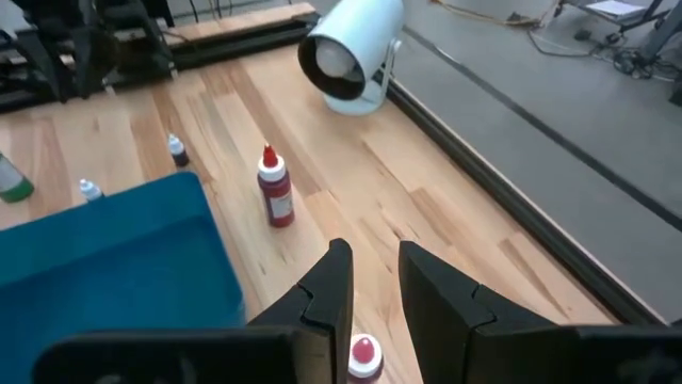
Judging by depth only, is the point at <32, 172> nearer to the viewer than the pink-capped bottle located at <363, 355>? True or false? False.
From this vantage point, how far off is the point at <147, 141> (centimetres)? 51.8 centimetres.
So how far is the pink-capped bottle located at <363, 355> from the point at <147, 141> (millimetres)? 456 millimetres.
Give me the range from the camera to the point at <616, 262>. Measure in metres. 1.452 metres.
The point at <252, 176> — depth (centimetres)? 47.9 centimetres.
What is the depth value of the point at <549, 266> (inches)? 15.9 inches.
